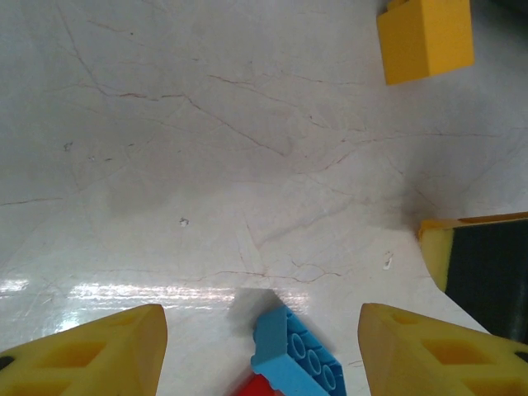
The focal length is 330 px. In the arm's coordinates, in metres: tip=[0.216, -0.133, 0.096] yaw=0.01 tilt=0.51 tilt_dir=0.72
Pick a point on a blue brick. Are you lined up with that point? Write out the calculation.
Blue brick: pixel (298, 366)
Spot straight below the gripper: (199, 249)
Error right in the picture ~ 0.038 m
Error up in the picture ~ -0.053 m
Picture right, in the arm's axes = (cos(yaw), sin(yaw)) = (cos(0.01), sin(0.01)) = (1.000, 0.010)
Picture up, in the arm's axes = (-sin(yaw), cos(yaw)) = (-0.010, 1.000)
Move = error right * picture right + error up * picture up = 0.038 * (1.000, 0.010) + (-0.053) * (-0.010, 1.000) = (0.039, -0.053) m
Goal = tip + move = (0.216, -0.133) + (0.039, -0.053) = (0.255, -0.186) m
Distance to move = sqrt(0.039**2 + (-0.053)**2) = 0.066 m
Lined up (within 0.02 m)? 0.066 >= 0.02, so no
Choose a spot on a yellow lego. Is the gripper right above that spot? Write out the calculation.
Yellow lego: pixel (426, 37)
Spot straight below the gripper: (199, 249)
Error right in the picture ~ 0.107 m
Error up in the picture ~ 0.105 m
Picture right, in the arm's axes = (cos(yaw), sin(yaw)) = (cos(0.01), sin(0.01)) = (1.000, 0.010)
Picture up, in the arm's axes = (-sin(yaw), cos(yaw)) = (-0.010, 1.000)
Move = error right * picture right + error up * picture up = 0.107 * (1.000, 0.010) + 0.105 * (-0.010, 1.000) = (0.106, 0.106) m
Goal = tip + move = (0.216, -0.133) + (0.106, 0.106) = (0.322, -0.027) m
Distance to move = sqrt(0.106**2 + 0.106**2) = 0.150 m
Lined up (within 0.02 m)? 0.150 >= 0.02, so no
